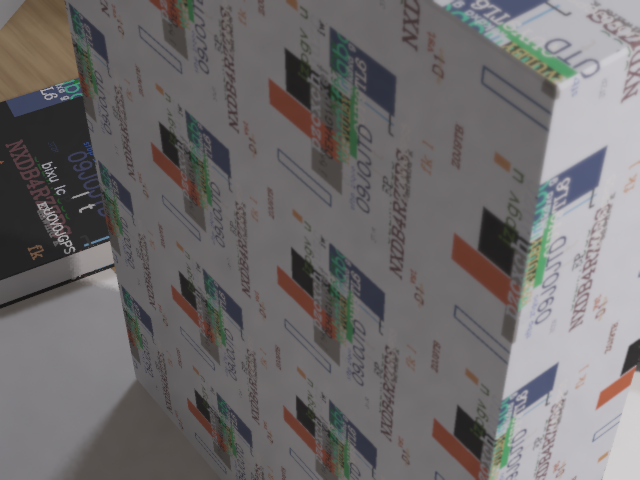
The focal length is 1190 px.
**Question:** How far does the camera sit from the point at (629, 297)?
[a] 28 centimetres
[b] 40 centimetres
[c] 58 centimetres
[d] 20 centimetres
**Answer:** a

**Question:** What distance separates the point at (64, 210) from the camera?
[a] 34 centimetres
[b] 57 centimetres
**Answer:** b

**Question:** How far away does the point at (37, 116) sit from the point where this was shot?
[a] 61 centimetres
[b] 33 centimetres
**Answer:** a

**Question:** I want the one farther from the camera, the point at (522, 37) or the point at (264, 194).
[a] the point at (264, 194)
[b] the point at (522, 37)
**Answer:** a

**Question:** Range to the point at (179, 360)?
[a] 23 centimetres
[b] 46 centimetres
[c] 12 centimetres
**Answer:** b

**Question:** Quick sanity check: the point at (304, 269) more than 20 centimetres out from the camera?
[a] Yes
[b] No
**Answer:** a

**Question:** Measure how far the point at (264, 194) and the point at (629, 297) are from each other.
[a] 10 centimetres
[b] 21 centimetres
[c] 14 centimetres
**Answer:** a

